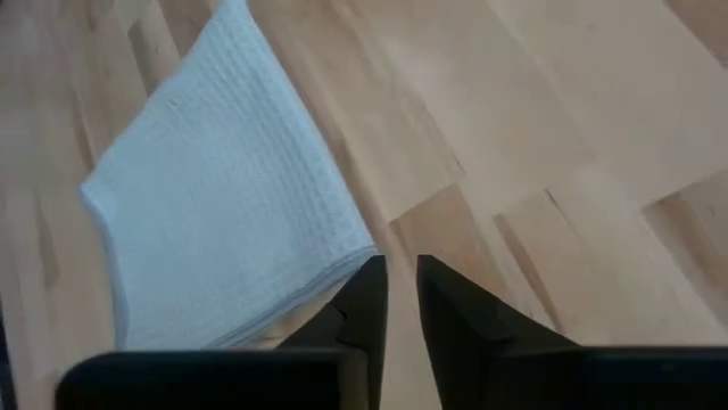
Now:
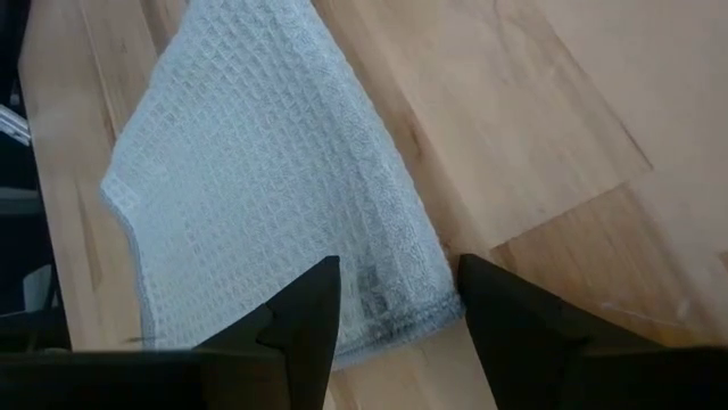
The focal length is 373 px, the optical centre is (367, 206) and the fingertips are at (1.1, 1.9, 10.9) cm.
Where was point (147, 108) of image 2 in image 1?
[142, 129]
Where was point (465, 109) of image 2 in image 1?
[376, 142]
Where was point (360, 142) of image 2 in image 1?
[312, 158]
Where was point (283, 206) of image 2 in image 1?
[254, 200]
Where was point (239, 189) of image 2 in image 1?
[218, 190]
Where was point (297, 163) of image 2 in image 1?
[266, 171]
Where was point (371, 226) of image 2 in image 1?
[319, 209]
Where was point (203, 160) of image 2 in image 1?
[186, 168]
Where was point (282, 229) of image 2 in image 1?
[253, 216]
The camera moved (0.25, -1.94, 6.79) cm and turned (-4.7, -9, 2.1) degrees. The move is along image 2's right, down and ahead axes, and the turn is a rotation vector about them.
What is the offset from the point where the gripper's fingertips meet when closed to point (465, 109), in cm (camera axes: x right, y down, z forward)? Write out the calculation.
In image 1: (376, 142)
Lens distortion: small
Corrected for the turn = (376, 142) rotated by (4.7, 9, -2.1) degrees = (433, 107)
Disparity in x = 433 - 465 = -32 px
Pixels from centre = 433 - 367 = 66 px
Depth = (focal length * move right - pixels from centre * move ahead) / disparity = (373 * 0.25 - 66 * 6.79) / (-32) = (93.25 - 448.14) / (-32) = -354.89 / (-32) = 11.1 cm
Right of the camera = (x - centre x) * depth / focal length = (465 - 367) * 11.1 / 373 = 2.9 cm
Down from the camera = (y - centre y) * depth / focal length = (109 - 206) * 11.1 / 373 = -2.9 cm
From the fingertips = (right, down, depth) - fingertips = (2.9, -2.9, 11.1) - (1.1, 1.9, 10.9) = (1.8, -4.8, 0.2) cm
Between the fingers? no
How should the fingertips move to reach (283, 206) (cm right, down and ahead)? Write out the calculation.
In image 1: (254, 200)
Lens distortion: small
Corrected for the turn = (254, 200) rotated by (4.7, 9, -2.1) degrees = (315, 173)
Disparity in y = 173 - 206 = -33 px
Pixels from centre = 173 - 206 = -33 px
Depth = (focal length * move down - pixels from centre * move ahead) / disparity = (373 * (-1.94) - (-33) * 6.79) / (-33) = (-723.62 - (-224.07)) / (-33) = -499.55 / (-33) = 15.1 cm
Right of the camera = (x - centre x) * depth / focal length = (283 - 367) * 15.1 / 373 = -3.4 cm
Down from the camera = (y - centre y) * depth / focal length = (206 - 206) * 15.1 / 373 = 0.0 cm
From the fingertips = (right, down, depth) - fingertips = (-3.4, 0.0, 15.1) - (1.1, 1.9, 10.9) = (-4.5, -1.9, 4.2) cm
Between the fingers? no
